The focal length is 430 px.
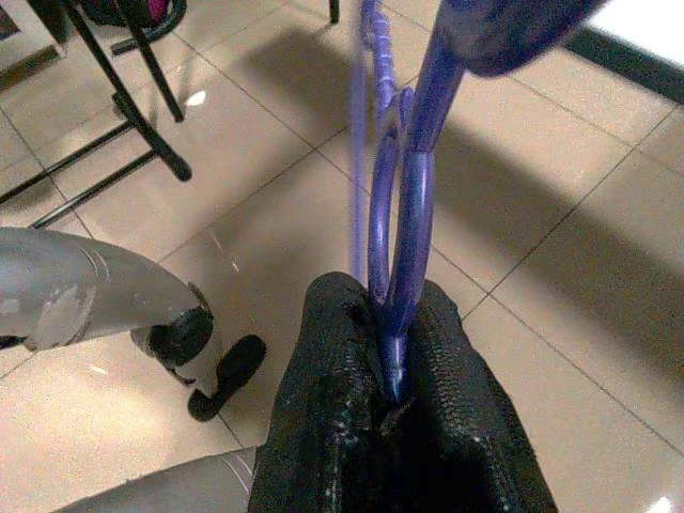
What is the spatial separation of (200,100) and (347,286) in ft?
4.090

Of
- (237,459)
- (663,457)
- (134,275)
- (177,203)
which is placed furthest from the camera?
(177,203)

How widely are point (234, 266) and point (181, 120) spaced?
0.503 metres

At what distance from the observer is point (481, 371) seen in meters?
0.065

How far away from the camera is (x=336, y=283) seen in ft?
0.281

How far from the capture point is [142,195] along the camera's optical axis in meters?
1.030

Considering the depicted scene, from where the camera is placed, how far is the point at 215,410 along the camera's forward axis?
77.5 centimetres

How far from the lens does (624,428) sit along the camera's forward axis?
0.732 meters

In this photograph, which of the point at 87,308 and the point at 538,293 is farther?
the point at 538,293

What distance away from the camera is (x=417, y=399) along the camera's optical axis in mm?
63

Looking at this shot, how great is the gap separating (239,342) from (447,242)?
1.536 feet

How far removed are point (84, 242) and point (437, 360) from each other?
421 millimetres

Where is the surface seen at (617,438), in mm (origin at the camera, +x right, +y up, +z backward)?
(467, -321, -724)

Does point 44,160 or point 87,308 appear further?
point 44,160

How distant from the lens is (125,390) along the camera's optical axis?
820mm

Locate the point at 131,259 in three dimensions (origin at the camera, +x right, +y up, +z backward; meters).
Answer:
(-0.219, -0.009, -0.444)

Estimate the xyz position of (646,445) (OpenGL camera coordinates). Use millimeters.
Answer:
(510, -328, -717)

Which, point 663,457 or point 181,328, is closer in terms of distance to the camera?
point 181,328

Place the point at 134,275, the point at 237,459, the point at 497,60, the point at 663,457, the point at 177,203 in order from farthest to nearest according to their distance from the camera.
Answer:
the point at 177,203 → the point at 663,457 → the point at 134,275 → the point at 237,459 → the point at 497,60

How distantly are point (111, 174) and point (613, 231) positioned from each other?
1.164 m

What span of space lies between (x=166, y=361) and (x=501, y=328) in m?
0.600

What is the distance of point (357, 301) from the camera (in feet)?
0.260

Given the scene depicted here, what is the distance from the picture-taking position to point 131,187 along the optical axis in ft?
3.429
